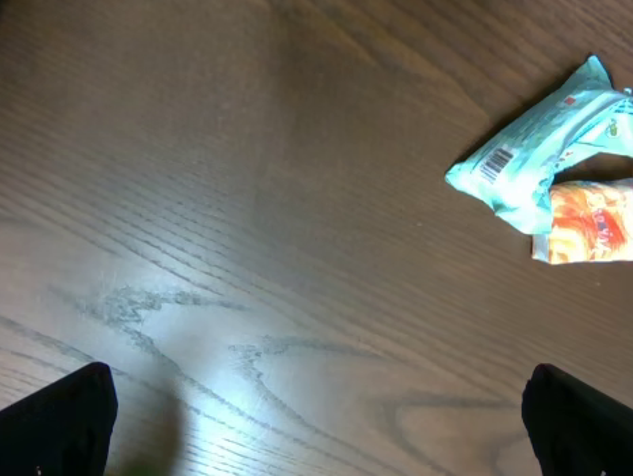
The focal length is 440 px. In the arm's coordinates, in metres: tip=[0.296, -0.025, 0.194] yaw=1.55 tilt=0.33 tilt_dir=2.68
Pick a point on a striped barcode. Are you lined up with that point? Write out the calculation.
Striped barcode: at (500, 157)
Going straight down, the gripper lands at: (272, 235)
Error right in the picture ≈ 0.143 m
Error up in the picture ≈ 0.053 m
Picture right, in the arm's axes = (cos(yaw), sin(yaw)) = (cos(1.55), sin(1.55)) = (0.021, 1.000)
Picture up, in the arm's axes = (-sin(yaw), cos(yaw)) = (-1.000, 0.021)
Move = error right · picture right + error up · picture up = 0.143 · (0.021, 1.000) + 0.053 · (-1.000, 0.021) = (-0.050, 0.144) m
Target = tip + move = (0.296, -0.025) + (-0.050, 0.144) = (0.246, 0.119) m
Distance to move = √((-0.050)² + 0.144²) = 0.152 m
Lined up (within 0.02 m)? 0.152 ≥ 0.02, so no
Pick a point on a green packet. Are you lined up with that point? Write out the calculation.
Green packet: at (584, 123)
Going straight down, the gripper lands at: (272, 235)
Error right in the picture ≈ 0.184 m
Error up in the picture ≈ 0.074 m
Picture right, in the arm's axes = (cos(yaw), sin(yaw)) = (cos(1.55), sin(1.55)) = (0.021, 1.000)
Picture up, in the arm's axes = (-sin(yaw), cos(yaw)) = (-1.000, 0.021)
Move = error right · picture right + error up · picture up = 0.184 · (0.021, 1.000) + 0.074 · (-1.000, 0.021) = (-0.070, 0.186) m
Target = tip + move = (0.296, -0.025) + (-0.070, 0.186) = (0.226, 0.161) m
Distance to move = √((-0.070)² + 0.186²) = 0.199 m
Lined up (within 0.02 m)? 0.199 ≥ 0.02, so no
